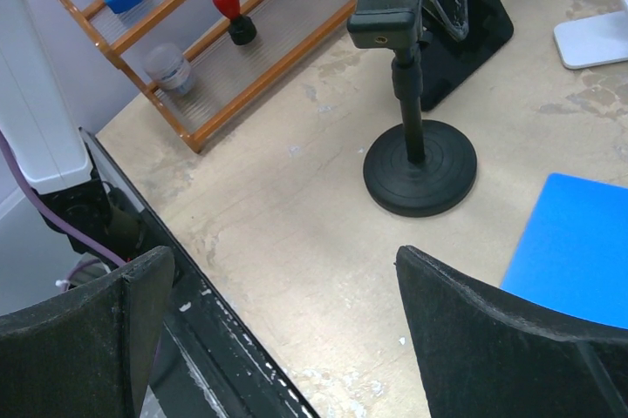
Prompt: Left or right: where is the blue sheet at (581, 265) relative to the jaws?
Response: right

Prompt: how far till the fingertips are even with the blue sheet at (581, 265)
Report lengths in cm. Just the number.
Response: 7.6

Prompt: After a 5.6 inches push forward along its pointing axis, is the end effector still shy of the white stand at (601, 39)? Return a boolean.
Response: True

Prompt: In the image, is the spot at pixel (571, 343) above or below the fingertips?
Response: Below

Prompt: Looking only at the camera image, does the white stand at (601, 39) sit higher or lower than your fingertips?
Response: Higher

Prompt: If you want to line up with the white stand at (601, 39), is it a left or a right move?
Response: right

